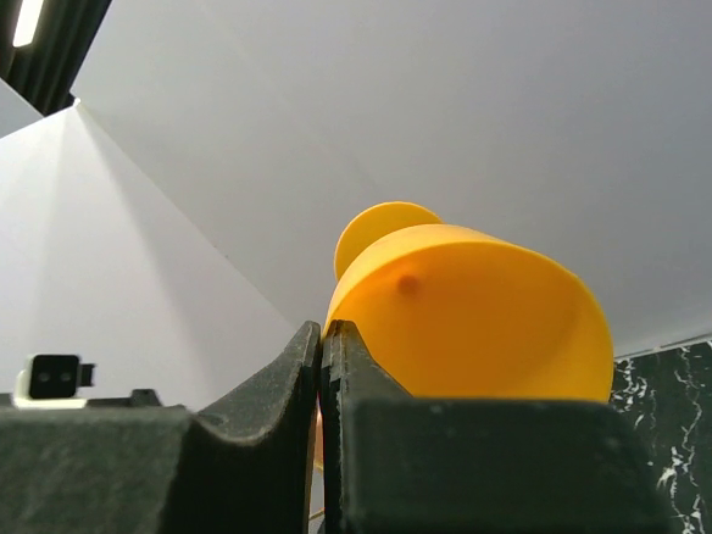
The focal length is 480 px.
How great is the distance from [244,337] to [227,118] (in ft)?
1.472

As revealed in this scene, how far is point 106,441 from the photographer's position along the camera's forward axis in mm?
31

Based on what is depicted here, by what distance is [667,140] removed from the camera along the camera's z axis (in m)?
0.593

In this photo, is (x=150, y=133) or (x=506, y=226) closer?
(x=506, y=226)

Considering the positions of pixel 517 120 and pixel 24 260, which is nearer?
pixel 517 120

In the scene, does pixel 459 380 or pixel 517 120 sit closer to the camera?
pixel 459 380

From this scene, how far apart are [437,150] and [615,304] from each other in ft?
1.202

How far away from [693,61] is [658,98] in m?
0.047

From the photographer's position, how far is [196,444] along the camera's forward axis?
0.038 meters

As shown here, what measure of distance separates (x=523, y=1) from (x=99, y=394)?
86.5 cm

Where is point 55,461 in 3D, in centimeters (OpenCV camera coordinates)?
(-1.9, 1.3, 3.0)

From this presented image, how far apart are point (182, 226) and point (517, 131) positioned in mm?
702

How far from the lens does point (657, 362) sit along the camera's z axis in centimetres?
70.8

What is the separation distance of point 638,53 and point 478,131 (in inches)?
8.21

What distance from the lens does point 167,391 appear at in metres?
0.880

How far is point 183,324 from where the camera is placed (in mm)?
948

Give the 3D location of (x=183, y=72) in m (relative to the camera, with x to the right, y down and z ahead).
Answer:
(-0.301, -0.339, 0.834)

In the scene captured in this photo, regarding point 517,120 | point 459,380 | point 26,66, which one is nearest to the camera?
point 459,380

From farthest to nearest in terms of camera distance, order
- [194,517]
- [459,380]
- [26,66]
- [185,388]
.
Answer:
[26,66], [185,388], [459,380], [194,517]

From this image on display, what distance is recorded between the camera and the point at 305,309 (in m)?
1.075

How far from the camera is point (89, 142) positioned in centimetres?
95.7

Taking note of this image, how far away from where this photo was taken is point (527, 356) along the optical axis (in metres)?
0.170

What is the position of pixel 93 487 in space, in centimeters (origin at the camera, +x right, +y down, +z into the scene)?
(-1.7, 1.4, 2.9)
